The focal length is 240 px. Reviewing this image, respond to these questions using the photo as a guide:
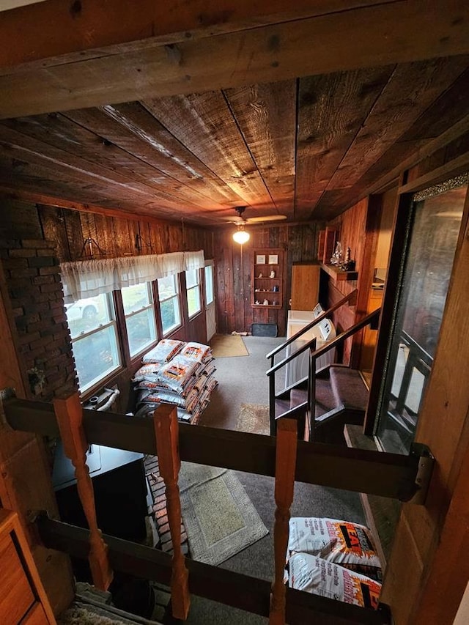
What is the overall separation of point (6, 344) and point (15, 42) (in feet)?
2.12

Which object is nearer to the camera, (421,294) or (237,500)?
(421,294)

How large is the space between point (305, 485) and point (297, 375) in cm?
136

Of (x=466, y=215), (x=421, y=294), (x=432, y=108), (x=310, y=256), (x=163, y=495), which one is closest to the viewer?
(x=466, y=215)

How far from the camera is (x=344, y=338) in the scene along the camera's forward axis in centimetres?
209

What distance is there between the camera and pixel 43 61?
1.56ft

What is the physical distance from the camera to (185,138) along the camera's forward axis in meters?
0.96

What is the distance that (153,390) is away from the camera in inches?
116

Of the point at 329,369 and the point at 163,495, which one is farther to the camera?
the point at 329,369

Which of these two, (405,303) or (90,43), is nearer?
(90,43)

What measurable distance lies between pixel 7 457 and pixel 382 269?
395cm

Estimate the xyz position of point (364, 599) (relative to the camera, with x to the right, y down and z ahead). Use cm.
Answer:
(55, 121, 103)

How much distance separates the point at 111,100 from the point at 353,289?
2665mm

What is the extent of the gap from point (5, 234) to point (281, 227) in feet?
16.0

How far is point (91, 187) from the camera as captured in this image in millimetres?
1637

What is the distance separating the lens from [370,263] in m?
2.28

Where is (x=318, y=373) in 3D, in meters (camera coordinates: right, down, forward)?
(0.99, 0.72, 2.88)

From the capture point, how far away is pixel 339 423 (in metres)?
2.12

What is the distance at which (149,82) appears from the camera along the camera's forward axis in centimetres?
56

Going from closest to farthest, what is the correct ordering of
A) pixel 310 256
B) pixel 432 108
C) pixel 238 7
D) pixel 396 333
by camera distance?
pixel 238 7
pixel 432 108
pixel 396 333
pixel 310 256

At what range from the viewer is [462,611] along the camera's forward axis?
1.57 feet

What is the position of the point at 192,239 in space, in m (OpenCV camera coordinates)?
(-0.81, -1.40, 4.69)

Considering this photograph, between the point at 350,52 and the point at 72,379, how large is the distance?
252 centimetres
